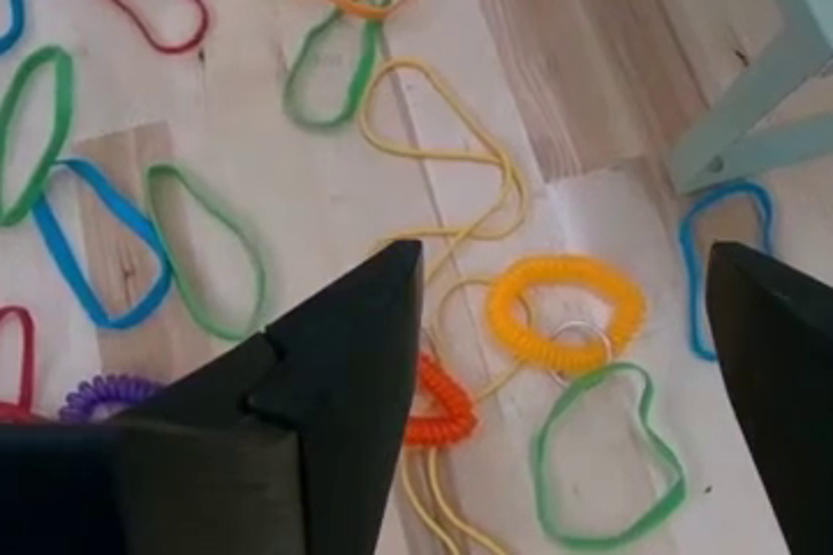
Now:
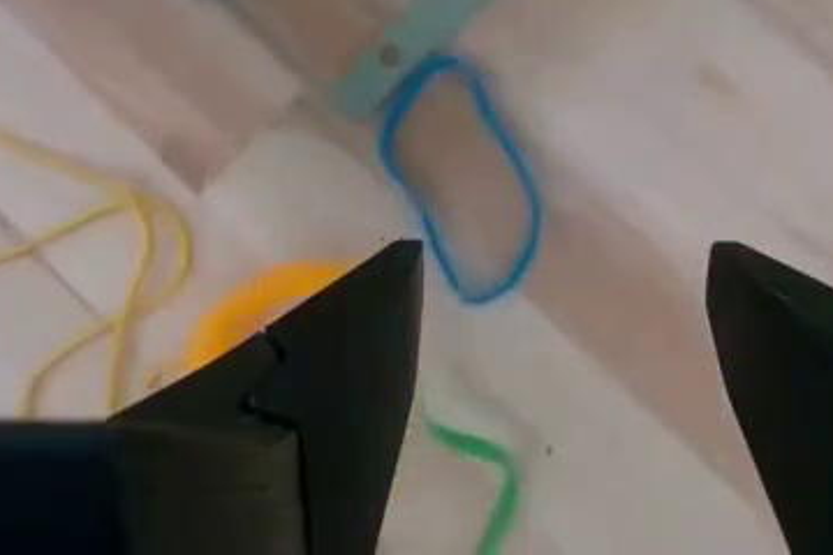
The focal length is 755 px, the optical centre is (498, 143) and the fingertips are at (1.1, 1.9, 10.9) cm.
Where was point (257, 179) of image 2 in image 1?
[585, 193]
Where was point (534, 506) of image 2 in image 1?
[680, 522]
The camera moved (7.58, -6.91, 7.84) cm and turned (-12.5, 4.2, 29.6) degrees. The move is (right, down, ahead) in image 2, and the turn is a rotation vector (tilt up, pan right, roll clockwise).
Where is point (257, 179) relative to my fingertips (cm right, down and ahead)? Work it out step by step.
In image 1: (585, 193)
Lens distortion: small
With the camera's turn undone = (585, 193) rotated by (12.5, -4.2, -29.6) degrees = (504, -1)
Shift in x = 504 - 257 = 247 px
Pixels from centre = 504 - 498 = 6 px
Depth = (focal length * move right - pixels from centre * move ahead) / shift = (755 * 7.58 - 6 * 7.84) / 247 = (5722.9 - 47.04) / 247 = 5675.86 / 247 = 23.0 cm
Right of the camera = (x - centre x) * depth / focal length = (257 - 498) * 23.0 / 755 = -7.3 cm
Down from the camera = (y - centre y) * depth / focal length = (179 - 143) * 23.0 / 755 = 1.1 cm
From the fingertips = (right, down, depth) - fingertips = (-7.3, 1.1, 23.0) - (1.1, 1.9, 10.9) = (-8.4, -0.8, 12.1) cm
Between the fingers? no
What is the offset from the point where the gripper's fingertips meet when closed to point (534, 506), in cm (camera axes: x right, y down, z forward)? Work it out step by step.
In image 1: (680, 522)
Lens distortion: small
With the camera's turn undone = (680, 522) rotated by (12.5, -4.2, -29.6) degrees = (724, 224)
Shift in y = 224 - 506 = -282 px
Pixels from centre = 224 - 143 = 81 px
Depth = (focal length * move down - pixels from centre * move ahead) / shift = (755 * (-6.91) - 81 * 7.84) / (-282) = (-5217.05 - 635.04) / (-282) = -5852.09 / (-282) = 20.8 cm
Right of the camera = (x - centre x) * depth / focal length = (534 - 498) * 20.8 / 755 = 1.0 cm
Down from the camera = (y - centre y) * depth / focal length = (506 - 143) * 20.8 / 755 = 10.0 cm
From the fingertips = (right, down, depth) - fingertips = (1.0, 10.0, 20.8) - (1.1, 1.9, 10.9) = (-0.1, 8.1, 9.9) cm
Between the fingers? no
